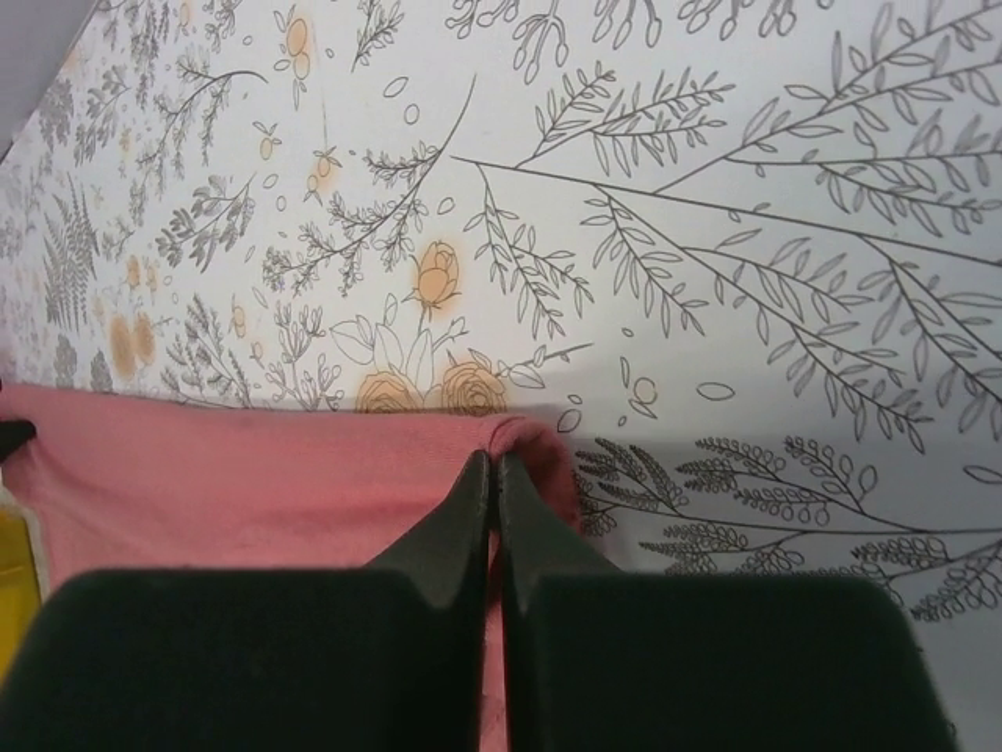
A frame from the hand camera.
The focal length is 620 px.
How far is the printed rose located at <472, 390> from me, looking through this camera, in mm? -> 178 millimeters.
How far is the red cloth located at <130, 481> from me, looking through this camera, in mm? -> 391 millimeters.
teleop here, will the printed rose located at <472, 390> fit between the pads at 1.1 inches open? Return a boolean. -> True
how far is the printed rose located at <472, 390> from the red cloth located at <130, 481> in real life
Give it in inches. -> Straight line: 12.6 inches.
